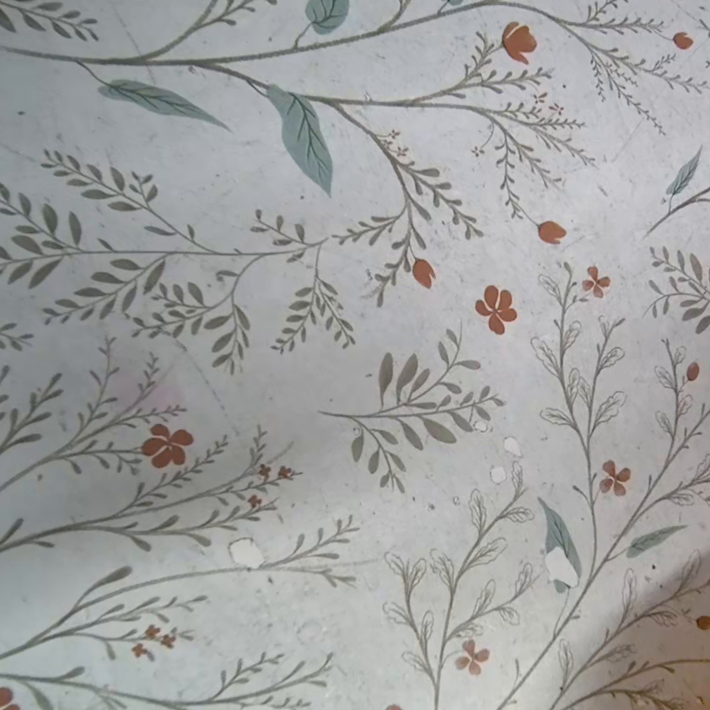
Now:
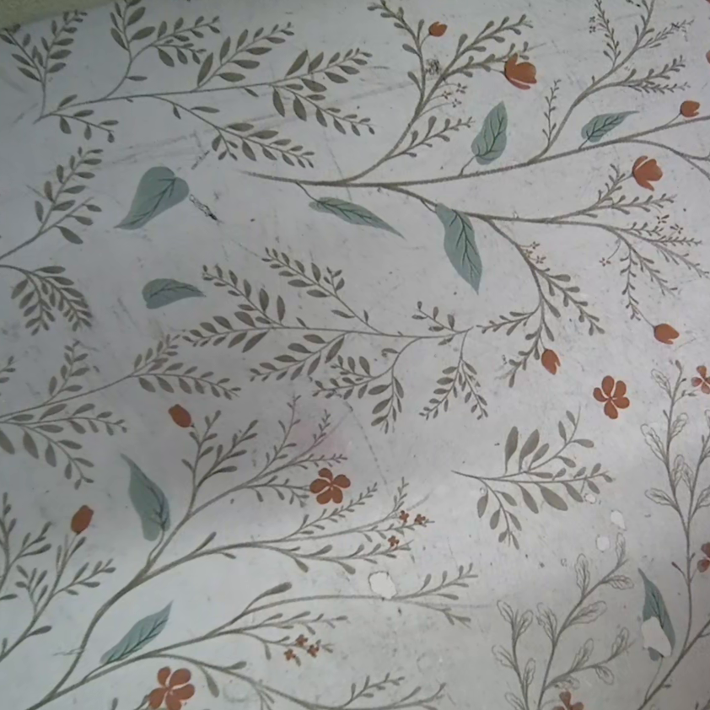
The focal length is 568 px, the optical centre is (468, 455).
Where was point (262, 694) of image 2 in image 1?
[110, 701]
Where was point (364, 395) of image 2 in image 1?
[199, 330]
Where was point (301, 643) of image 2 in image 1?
[152, 635]
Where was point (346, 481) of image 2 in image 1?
[188, 437]
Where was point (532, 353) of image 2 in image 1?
[401, 265]
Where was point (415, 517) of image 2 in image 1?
[278, 470]
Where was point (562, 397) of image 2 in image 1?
[441, 314]
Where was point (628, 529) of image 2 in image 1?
[524, 456]
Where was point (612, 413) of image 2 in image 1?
[498, 328]
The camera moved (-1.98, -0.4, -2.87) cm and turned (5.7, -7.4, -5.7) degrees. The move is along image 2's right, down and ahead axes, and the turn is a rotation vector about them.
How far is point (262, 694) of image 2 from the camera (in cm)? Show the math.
Match in image 1: (110, 701)
Lens distortion: small, but non-square pixels can throw off triangulation
Depth by eye ≈ 21.6 cm
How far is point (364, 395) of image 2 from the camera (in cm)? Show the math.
Match in image 1: (199, 330)
Lens distortion: small, but non-square pixels can throw off triangulation
Depth by eye ≈ 23.8 cm
